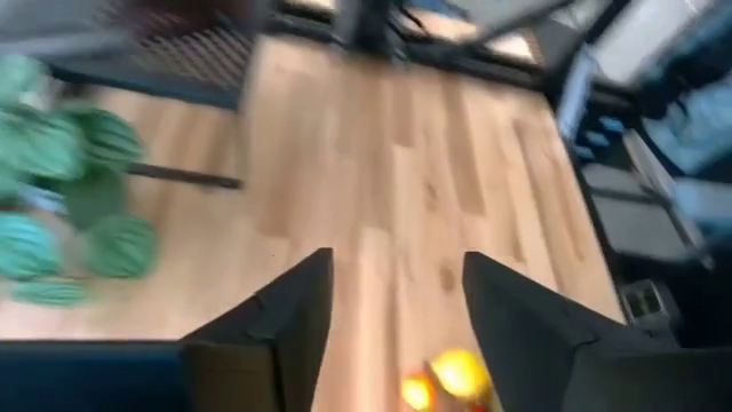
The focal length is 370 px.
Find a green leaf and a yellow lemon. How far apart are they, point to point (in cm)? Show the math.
Green leaf: at (95, 193), depth: about 31.9 cm
Yellow lemon: at (459, 367), depth: about 36.1 cm
Gap across the image: about 36.7 cm
Depth gap = 36.1 - 31.9 = 4.2 cm
Distance = sqrt(gap across the image^2 + depth gap^2) = sqrt(36.7^2 + 4.2^2) = 36.9 cm
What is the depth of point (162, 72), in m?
0.328
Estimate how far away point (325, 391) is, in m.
0.350
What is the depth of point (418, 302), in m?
0.423
